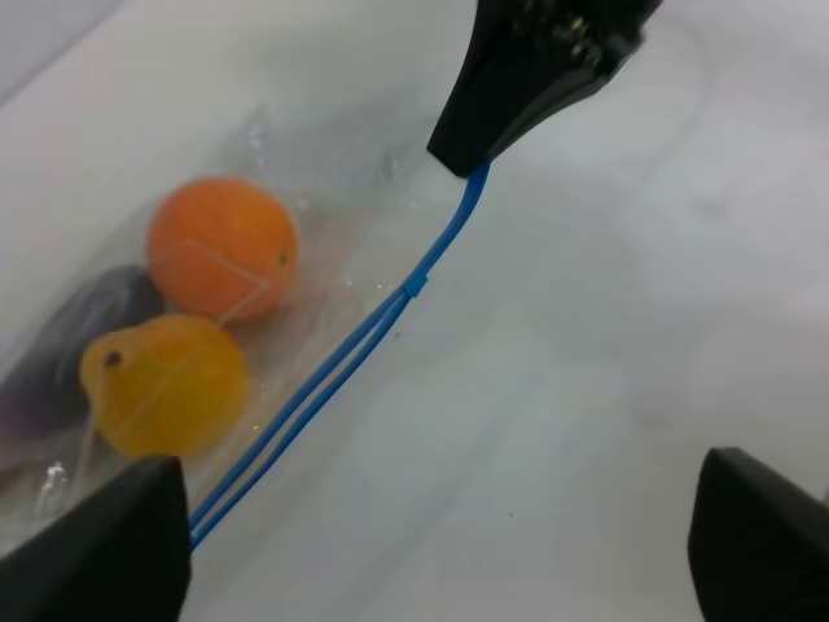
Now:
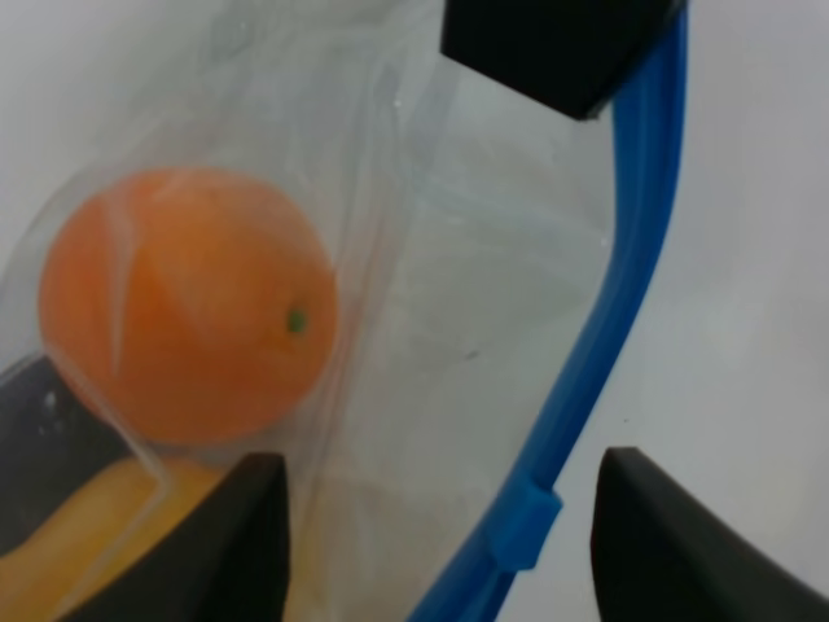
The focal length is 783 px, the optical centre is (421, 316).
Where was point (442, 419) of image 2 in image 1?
[388, 384]
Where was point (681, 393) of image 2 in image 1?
[510, 393]
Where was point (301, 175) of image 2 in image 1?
[347, 249]
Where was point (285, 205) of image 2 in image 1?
[335, 261]
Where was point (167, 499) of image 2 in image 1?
[233, 383]
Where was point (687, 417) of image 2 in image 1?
[509, 404]
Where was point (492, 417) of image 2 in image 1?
[414, 389]
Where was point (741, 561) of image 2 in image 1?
on the gripper
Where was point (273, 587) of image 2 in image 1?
on the gripper
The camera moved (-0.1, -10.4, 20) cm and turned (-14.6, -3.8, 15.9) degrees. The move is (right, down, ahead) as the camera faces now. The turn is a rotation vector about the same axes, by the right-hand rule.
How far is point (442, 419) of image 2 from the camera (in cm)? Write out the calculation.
Same point in image 1: (388, 384)
Lens distortion: small
Corrected for the turn = (388, 384) rotated by (14.6, 3.8, -15.9) degrees = (432, 185)
Shift in y = 185 - 419 = -234 px
Pixels from centre = 185 - 316 = -131 px
Depth = (focal length * move down - pixels from centre * move ahead) / shift = (783 * (-10.4) - (-131) * 20) / (-234) = (-8143.2 - (-2620)) / (-234) = -5523.2 / (-234) = 23.6 cm
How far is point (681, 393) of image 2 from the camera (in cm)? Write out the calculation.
Same point in image 1: (510, 393)
Lens distortion: small
Corrected for the turn = (510, 393) rotated by (14.6, 3.8, -15.9) degrees = (554, 159)
Shift in y = 159 - 393 = -234 px
Pixels from centre = 159 - 316 = -157 px
Depth = (focal length * move down - pixels from centre * move ahead) / shift = (783 * (-10.4) - (-157) * 20) / (-234) = (-8143.2 - (-3140)) / (-234) = -5003.2 / (-234) = 21.4 cm
